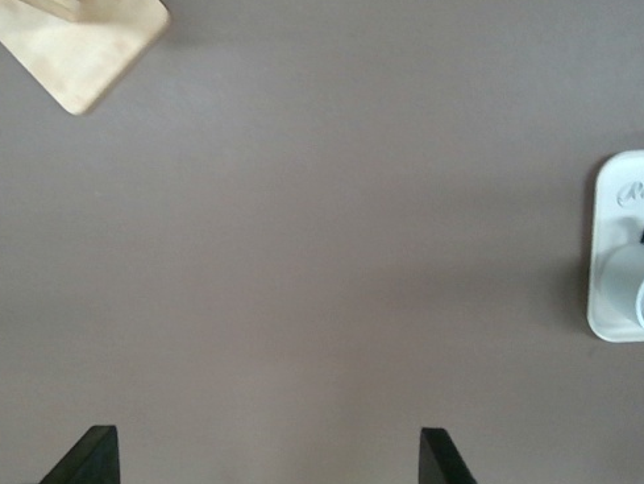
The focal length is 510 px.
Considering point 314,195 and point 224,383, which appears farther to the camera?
point 224,383

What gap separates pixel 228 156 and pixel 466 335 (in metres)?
0.358

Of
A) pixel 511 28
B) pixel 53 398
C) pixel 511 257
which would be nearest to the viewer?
pixel 511 28

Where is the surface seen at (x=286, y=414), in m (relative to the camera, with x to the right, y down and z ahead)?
(-0.046, 0.223, 0.651)

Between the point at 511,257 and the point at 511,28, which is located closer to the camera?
the point at 511,28

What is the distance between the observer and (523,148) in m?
0.585

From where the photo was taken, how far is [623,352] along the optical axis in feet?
2.066

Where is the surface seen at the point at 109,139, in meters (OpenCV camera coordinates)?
(-0.247, -0.120, 0.589)

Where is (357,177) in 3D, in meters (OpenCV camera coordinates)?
(0.040, -0.074, 0.593)

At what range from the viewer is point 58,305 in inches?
24.70

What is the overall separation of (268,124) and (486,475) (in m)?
0.525

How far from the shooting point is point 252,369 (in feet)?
2.098

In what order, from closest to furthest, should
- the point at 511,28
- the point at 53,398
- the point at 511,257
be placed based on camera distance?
the point at 511,28, the point at 511,257, the point at 53,398

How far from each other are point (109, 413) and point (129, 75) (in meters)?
0.427

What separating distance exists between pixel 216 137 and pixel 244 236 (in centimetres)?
11.9

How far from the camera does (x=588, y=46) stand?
0.564m

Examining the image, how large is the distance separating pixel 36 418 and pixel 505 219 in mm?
654

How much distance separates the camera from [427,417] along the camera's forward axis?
2.128ft

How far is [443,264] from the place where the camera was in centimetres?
61.1

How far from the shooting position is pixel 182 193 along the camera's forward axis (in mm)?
599

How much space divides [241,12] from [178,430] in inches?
20.41

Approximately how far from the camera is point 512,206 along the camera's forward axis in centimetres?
59.8

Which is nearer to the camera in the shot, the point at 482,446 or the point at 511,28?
the point at 511,28
